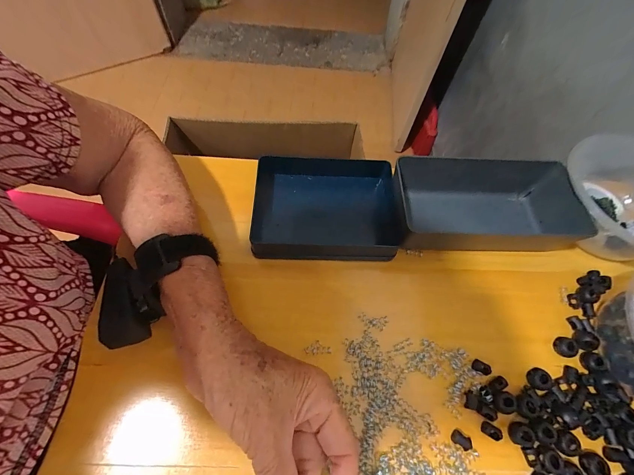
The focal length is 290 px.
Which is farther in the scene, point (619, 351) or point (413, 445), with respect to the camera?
point (619, 351)

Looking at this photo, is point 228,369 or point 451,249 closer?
point 228,369

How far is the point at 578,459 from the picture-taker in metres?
0.228

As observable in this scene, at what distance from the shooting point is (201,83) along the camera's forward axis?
1147 millimetres

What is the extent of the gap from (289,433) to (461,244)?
24.5 cm

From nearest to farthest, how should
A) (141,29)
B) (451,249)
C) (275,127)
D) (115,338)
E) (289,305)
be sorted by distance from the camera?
(115,338)
(289,305)
(451,249)
(275,127)
(141,29)

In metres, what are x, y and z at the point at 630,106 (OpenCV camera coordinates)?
(0.520, -0.217, 0.477)

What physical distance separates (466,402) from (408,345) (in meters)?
0.063

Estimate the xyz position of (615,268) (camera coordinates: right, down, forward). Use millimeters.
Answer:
(323, 34, 311)

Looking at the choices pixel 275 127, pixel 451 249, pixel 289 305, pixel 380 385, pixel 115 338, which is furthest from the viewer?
pixel 275 127

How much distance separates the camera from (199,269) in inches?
8.20

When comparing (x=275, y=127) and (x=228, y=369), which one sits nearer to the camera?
(x=228, y=369)

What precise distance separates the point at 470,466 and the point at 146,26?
1.367m

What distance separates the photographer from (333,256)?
0.943 feet

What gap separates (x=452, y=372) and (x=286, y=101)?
1261 mm

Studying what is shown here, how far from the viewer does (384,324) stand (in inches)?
10.56

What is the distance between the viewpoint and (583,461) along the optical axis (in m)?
0.228

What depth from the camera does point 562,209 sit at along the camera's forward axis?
0.323 meters

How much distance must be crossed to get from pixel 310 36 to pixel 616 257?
1.429 meters

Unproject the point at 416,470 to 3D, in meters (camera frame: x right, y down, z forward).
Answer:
(0.076, 0.179, 0.220)

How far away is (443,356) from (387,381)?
0.185ft

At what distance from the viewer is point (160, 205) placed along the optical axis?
23.1 cm

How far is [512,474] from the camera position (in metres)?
0.224
